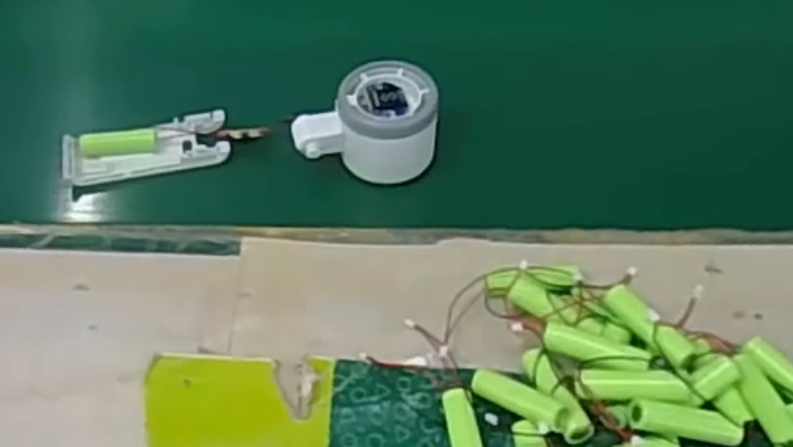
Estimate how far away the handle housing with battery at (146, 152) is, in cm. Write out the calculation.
Opposite edges: (62, 171), (229, 142)
Physical span ≈ 10.9 cm
Span in the image = √((229 − 62)² + (171 − 142)²) = 169 px
Focal length ≈ 940 px
Distance from the camera = focal length × physical span / span in the image = 940 × 10.9 / 169 = 60.6 cm
